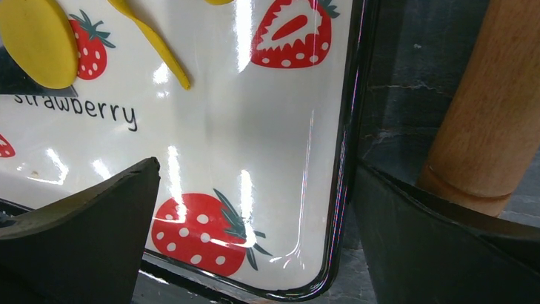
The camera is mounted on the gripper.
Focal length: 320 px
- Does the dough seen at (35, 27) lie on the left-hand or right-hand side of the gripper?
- Left
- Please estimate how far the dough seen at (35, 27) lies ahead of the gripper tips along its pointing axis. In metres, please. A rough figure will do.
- 0.07 m
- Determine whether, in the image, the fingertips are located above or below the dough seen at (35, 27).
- Below
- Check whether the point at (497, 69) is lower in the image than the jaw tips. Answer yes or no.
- No
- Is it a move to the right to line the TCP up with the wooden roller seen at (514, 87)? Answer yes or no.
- Yes
